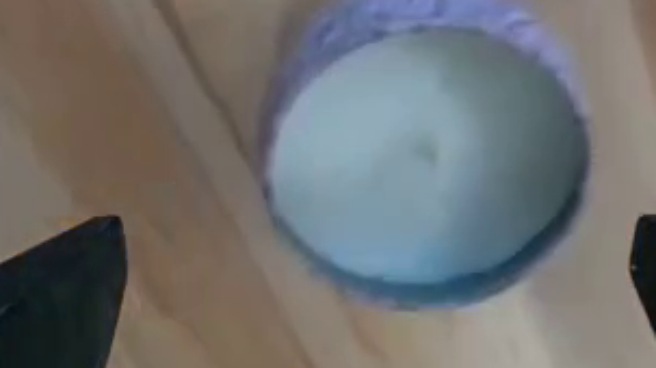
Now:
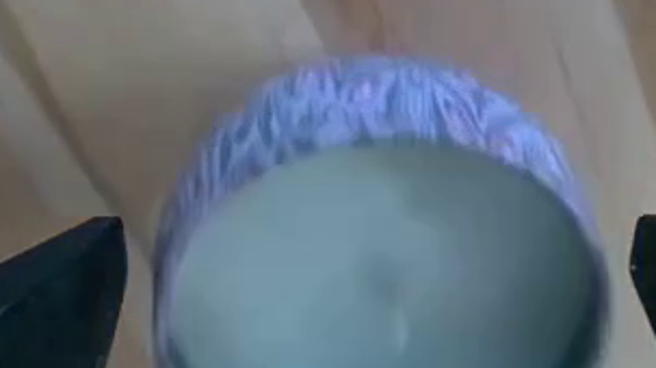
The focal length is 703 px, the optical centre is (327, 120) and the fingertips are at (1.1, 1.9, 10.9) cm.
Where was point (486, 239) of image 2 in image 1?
[501, 107]
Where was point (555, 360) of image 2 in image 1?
[552, 215]
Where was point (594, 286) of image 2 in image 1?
[582, 152]
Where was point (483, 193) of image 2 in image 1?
[502, 74]
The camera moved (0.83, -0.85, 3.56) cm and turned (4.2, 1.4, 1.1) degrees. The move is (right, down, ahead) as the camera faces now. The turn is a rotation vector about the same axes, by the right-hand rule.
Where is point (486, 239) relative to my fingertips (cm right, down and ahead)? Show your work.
In image 1: (501, 107)
Lens distortion: small
Corrected for the turn = (501, 107) rotated by (-4.2, -1.4, -1.1) degrees = (483, 155)
Disparity in y = 155 - 239 = -84 px
Pixels from centre = 155 - 120 = 35 px
Depth = (focal length × move down - pixels from centre × move ahead) / disparity = (703 × (-0.85) - 35 × 3.56) / (-84) = (-597.55 - 124.6) / (-84) = -722.15 / (-84) = 8.6 cm
Right of the camera = (x - centre x) × depth / focal length = (486 - 327) × 8.6 / 703 = 1.9 cm
Down from the camera = (y - centre y) × depth / focal length = (239 - 120) × 8.6 / 703 = 1.5 cm
From the fingertips = (right, down, depth) - fingertips = (1.9, 1.5, 8.6) - (1.1, 1.9, 10.9) = (0.8, -0.4, -2.3) cm
Between the fingers? maybe
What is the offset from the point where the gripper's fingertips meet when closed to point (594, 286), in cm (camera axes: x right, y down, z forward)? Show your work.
In image 1: (582, 152)
Lens distortion: small
Corrected for the turn = (582, 152) rotated by (-4.2, -1.4, -1.1) degrees = (565, 199)
Disparity in y = 199 - 286 = -87 px
Pixels from centre = 199 - 120 = 79 px
Depth = (focal length × move down - pixels from centre × move ahead) / disparity = (703 × (-0.85) - 79 × 3.56) / (-87) = (-597.55 - 281.24) / (-87) = -878.79 / (-87) = 10.1 cm
Right of the camera = (x - centre x) × depth / focal length = (594 - 327) × 10.1 / 703 = 3.8 cm
Down from the camera = (y - centre y) × depth / focal length = (286 - 120) × 10.1 / 703 = 2.4 cm
From the fingertips = (right, down, depth) - fingertips = (3.8, 2.4, 10.1) - (1.1, 1.9, 10.9) = (2.7, 0.5, -0.8) cm
Between the fingers? maybe
